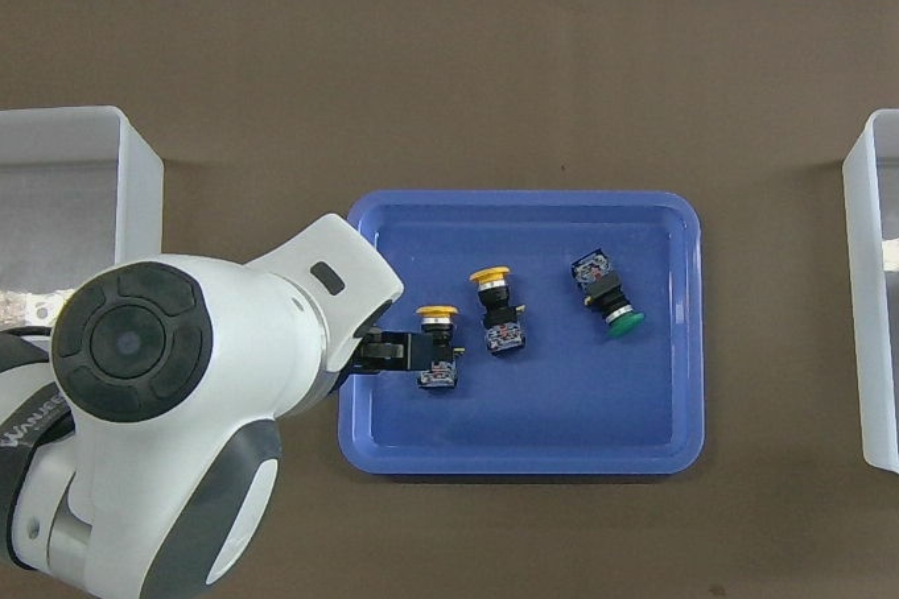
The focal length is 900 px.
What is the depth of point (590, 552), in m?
0.854
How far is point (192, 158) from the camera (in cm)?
89.6
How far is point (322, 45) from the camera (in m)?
0.924
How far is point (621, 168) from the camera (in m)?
0.900
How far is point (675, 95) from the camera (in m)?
0.922
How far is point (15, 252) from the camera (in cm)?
88.6
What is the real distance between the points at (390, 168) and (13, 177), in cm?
37.1
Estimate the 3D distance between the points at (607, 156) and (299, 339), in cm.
47.3
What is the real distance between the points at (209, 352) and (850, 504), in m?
0.650
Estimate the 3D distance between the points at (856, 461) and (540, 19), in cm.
54.1
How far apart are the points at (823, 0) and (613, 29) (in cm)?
21.9
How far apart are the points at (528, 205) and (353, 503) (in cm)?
33.1
